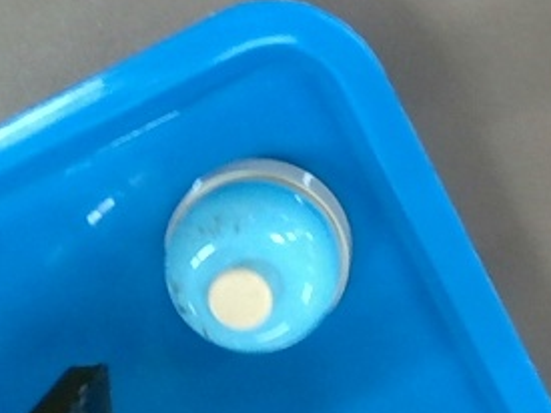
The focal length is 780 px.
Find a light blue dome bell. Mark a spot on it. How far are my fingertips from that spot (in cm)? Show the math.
Where the fingertips would meet: pixel (338, 375), depth ≈ 16.4 cm
Light blue dome bell: pixel (257, 231), depth ≈ 24.6 cm
Ahead = object depth - fingertip depth = 24.6 - 16.4 = 8.2 cm
Right of the fingertips ≈ -3.1 cm
Down from the fingertips ≈ -1.6 cm
Straight-line distance = √(ahead² + right² + down²) = √(8.2² + (-3.1)² + (-1.6)²) = 8.9 cm
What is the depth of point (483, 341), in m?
0.257
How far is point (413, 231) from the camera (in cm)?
25.0
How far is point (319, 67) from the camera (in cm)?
23.9
